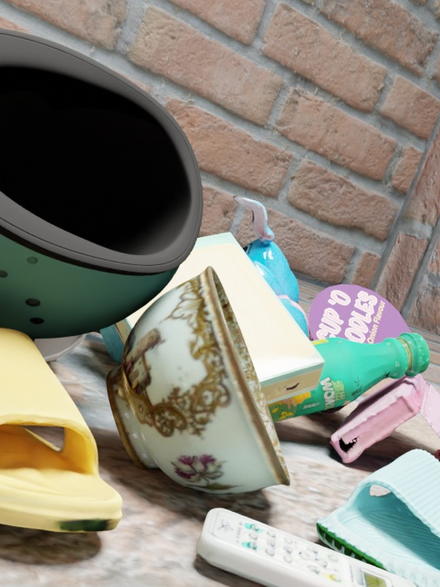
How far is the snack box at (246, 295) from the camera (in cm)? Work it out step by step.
Opposite edges: (188, 255), (314, 388)
Real size: about 16.5 cm
Size in the image = sqrt((314 - 188)^2 + (388 - 255)^2) = 183 px
Focal length: about 760 px
Depth = focal length * real size / size in the image = 760 * 16.5 / 183 = 68.5 cm
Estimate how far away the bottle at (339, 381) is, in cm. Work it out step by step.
Opposite edges: (270, 404), (422, 372)
Real size: about 15.2 cm
Size in the image = sqrt((422 - 270)^2 + (404 - 372)^2) = 155 px
Depth = focal length * real size / size in the image = 760 * 15.2 / 155 = 74.5 cm
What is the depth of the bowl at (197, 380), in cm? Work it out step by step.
Opposite edges: (166, 292), (238, 494)
Real size: about 14.8 cm
Size in the image = sqrt((238 - 166)^2 + (494 - 292)^2) = 214 px
Depth = focal length * real size / size in the image = 760 * 14.8 / 214 = 52.6 cm
